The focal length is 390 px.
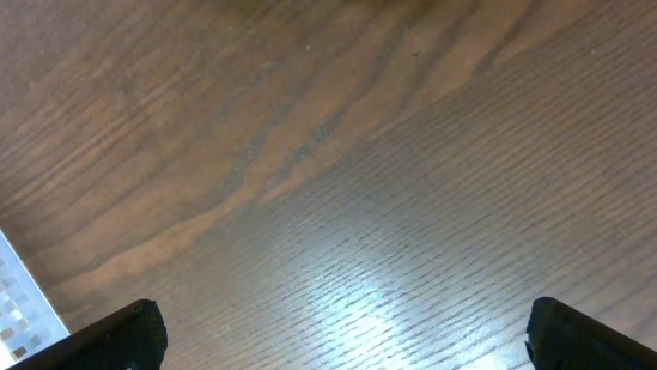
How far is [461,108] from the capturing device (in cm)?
20.6

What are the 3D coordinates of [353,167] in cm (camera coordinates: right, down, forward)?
(1.4, -1.0, 22.1)

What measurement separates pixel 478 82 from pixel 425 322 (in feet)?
0.47

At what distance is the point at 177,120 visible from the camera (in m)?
0.23

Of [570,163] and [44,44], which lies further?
[44,44]

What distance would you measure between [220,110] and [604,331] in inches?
8.05

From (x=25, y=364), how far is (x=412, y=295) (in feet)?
0.65

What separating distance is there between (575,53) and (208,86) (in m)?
0.20

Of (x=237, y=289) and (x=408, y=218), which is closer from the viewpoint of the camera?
(x=408, y=218)

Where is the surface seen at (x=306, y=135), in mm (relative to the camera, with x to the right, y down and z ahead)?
(-12, -28, 221)

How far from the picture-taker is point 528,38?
19.5 cm

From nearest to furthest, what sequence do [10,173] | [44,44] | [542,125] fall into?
[542,125]
[44,44]
[10,173]

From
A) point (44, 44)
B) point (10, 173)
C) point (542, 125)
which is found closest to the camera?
point (542, 125)

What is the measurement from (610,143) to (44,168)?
1.091 ft

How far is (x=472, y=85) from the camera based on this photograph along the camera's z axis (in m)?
0.20

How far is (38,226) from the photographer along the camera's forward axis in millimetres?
258

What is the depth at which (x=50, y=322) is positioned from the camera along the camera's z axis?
0.867ft

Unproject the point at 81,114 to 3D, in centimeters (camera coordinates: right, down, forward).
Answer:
(-14.9, -4.3, 23.8)

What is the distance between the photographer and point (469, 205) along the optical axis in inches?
8.50

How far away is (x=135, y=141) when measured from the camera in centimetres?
23.7

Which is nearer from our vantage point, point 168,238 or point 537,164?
point 537,164

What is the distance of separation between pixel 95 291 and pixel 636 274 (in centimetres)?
33.4

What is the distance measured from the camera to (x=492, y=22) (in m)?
0.20
